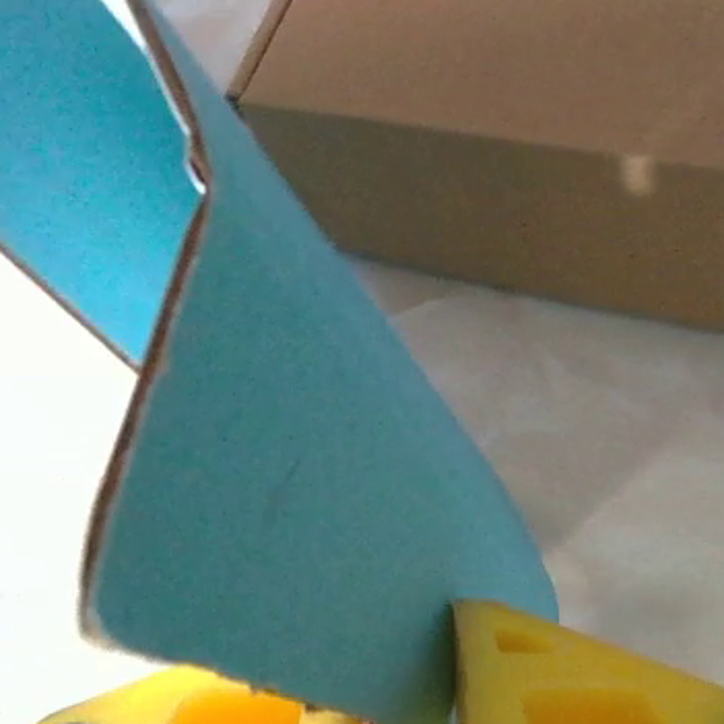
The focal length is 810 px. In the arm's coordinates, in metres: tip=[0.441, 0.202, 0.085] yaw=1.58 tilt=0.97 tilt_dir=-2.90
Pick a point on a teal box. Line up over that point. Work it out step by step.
Teal box: pixel (298, 506)
Going straight down, the gripper lands at: (416, 641)
Gap right in the picture ≈ 0.002 m
Gap up in the picture ≈ 0.007 m
Picture right, in the arm's axes = (cos(yaw), sin(yaw)) = (cos(1.58), sin(1.58)) = (-0.009, 1.000)
Picture up, in the arm's axes = (-sin(yaw), cos(yaw)) = (-1.000, -0.009)
Move = gap right * picture right + gap up * picture up = 0.002 * (-0.009, 1.000) + 0.007 * (-1.000, -0.009) = (-0.007, 0.002) m
New position = tip + move = (0.441, 0.202) + (-0.007, 0.002) = (0.434, 0.204) m
Distance to move = sqrt((-0.007)^2 + 0.002^2) = 0.007 m
Lined up before moving (within 0.02 m)? 0.007 < 0.02, so yes
